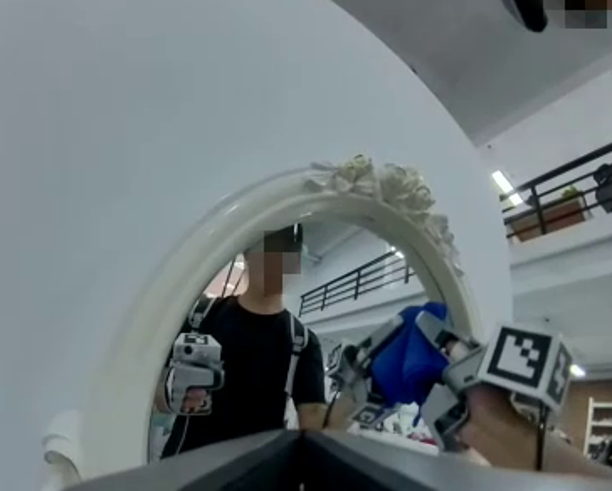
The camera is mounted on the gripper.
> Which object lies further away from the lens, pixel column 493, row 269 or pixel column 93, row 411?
pixel column 493, row 269
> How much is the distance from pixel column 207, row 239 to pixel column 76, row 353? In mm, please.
156
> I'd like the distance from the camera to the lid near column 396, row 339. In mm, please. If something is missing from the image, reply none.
none
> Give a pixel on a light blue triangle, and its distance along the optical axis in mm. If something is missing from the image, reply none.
none
